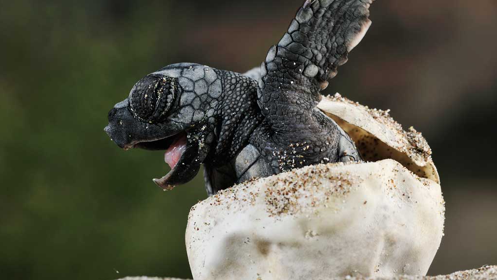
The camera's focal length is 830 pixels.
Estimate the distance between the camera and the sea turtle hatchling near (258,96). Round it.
5 inches
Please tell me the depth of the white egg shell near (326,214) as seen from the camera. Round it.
5 inches
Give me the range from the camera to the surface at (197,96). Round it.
5 inches
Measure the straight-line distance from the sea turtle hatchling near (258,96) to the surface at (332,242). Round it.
1 inch
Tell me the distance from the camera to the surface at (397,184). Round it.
5 inches
